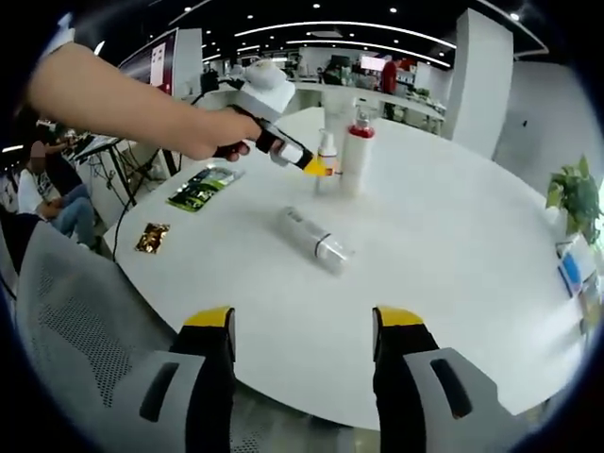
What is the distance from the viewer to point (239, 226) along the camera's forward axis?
0.991 ft

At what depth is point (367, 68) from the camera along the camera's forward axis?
3462 mm

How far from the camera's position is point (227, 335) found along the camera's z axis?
0.076m

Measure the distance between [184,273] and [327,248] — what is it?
0.195 meters

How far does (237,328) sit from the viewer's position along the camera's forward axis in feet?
0.608

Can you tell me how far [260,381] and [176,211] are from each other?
0.323 meters

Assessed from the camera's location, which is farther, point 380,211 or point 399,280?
point 380,211

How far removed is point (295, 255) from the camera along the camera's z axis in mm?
264

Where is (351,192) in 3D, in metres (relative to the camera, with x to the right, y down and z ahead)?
(0.086, -0.056, 0.355)

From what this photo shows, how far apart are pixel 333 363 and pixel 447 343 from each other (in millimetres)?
143

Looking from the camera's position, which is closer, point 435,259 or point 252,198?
point 435,259

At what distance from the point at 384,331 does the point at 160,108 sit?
268mm

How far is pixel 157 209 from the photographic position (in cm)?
33.1

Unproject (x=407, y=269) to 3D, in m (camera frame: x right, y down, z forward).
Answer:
(0.143, 0.065, 0.245)

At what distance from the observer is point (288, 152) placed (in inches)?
9.77

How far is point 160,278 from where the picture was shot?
22.0 centimetres

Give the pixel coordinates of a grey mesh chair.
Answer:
(75, 321)

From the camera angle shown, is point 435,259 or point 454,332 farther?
point 435,259
